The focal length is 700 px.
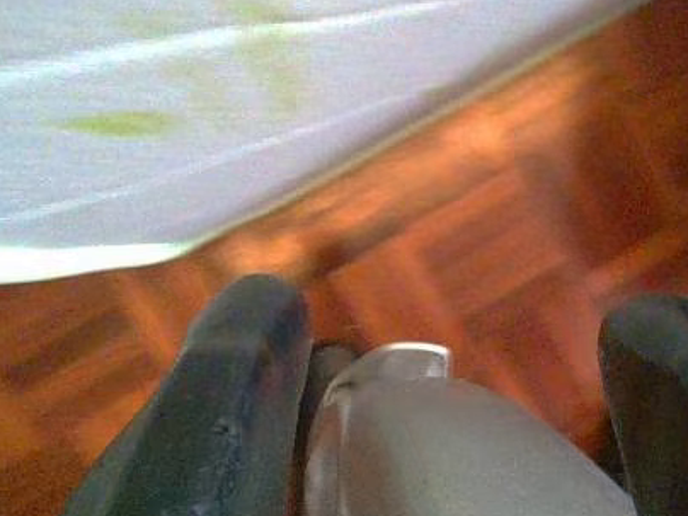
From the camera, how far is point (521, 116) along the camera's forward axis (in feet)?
2.124

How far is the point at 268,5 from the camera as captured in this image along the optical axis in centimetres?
20.6

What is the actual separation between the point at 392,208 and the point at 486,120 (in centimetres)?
12.3

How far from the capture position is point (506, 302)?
2.155ft

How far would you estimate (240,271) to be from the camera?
0.654 meters

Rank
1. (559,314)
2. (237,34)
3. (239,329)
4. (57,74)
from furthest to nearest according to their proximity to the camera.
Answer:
(559,314) > (237,34) > (57,74) > (239,329)

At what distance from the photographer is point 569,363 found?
655 mm

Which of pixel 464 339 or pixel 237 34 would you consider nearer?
pixel 237 34

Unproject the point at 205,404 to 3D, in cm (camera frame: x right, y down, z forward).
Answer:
(-1.3, 1.4, 6.8)

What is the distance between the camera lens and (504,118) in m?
0.648

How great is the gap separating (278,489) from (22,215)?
0.226 m

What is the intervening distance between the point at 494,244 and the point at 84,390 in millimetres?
413

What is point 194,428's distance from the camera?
65 millimetres

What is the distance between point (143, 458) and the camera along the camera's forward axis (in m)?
0.062

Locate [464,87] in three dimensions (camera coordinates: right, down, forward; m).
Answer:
(0.104, -0.145, 0.582)

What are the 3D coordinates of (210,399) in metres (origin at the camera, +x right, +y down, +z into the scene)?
(-0.013, 0.014, 0.068)

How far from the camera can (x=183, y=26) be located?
0.191 meters

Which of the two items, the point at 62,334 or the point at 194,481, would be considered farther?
the point at 62,334

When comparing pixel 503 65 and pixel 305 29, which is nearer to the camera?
pixel 305 29

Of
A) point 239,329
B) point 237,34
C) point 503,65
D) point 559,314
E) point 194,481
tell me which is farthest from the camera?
point 559,314

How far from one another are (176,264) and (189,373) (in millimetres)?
597

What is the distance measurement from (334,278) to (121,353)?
0.689 feet

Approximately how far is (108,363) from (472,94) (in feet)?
1.385
